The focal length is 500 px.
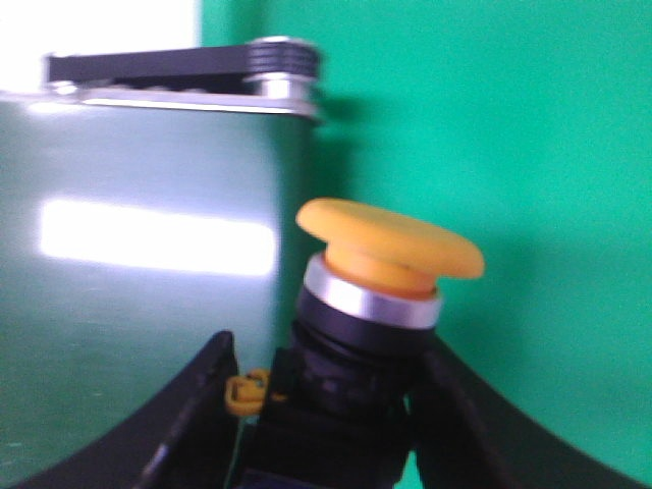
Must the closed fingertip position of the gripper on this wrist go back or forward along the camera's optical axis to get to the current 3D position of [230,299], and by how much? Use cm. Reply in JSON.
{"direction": "forward", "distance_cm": 6.0}

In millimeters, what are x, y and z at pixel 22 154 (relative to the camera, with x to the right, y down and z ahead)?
(-108, -28, 182)

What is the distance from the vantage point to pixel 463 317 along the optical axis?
0.789ft

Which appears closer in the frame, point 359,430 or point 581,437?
point 359,430

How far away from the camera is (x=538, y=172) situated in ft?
0.795

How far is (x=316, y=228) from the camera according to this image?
103 mm

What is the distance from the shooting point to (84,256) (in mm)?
179

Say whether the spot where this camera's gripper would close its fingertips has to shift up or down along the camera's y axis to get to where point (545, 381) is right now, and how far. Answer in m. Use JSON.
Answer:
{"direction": "down", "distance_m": 0.038}

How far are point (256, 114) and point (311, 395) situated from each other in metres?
0.113

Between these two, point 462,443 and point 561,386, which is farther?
point 561,386

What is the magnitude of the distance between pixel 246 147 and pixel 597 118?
17.3 centimetres

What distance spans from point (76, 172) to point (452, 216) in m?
0.164

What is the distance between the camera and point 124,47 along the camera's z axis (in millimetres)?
253

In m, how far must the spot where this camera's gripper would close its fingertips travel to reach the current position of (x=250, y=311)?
0.066

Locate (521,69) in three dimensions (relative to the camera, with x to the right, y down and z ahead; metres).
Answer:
(0.096, -0.079, 0.245)

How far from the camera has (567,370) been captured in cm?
23.6

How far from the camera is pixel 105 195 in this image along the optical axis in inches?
7.08

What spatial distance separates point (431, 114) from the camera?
24.6cm

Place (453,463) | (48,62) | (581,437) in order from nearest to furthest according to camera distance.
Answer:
(453,463) → (48,62) → (581,437)

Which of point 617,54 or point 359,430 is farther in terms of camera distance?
point 617,54

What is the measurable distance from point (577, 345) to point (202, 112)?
19.7 centimetres

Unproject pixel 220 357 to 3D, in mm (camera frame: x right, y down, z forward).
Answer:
(-21, 25, 103)

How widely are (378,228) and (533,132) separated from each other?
0.178 m

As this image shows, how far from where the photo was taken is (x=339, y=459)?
0.092m

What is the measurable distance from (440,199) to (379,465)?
170 millimetres

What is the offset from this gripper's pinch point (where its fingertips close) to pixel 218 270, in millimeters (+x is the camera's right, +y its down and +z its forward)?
(-40, -19, 60)

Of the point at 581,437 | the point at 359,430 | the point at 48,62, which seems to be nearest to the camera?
the point at 359,430
